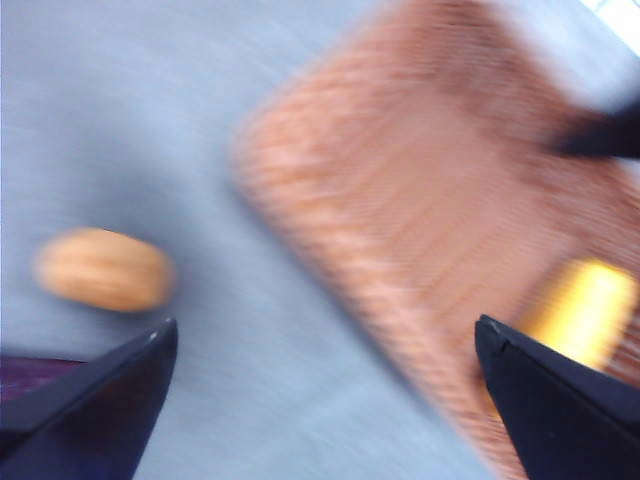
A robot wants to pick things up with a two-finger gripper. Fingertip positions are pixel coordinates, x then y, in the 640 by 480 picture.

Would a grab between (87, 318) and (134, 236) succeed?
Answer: Yes

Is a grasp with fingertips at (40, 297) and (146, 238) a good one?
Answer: Yes

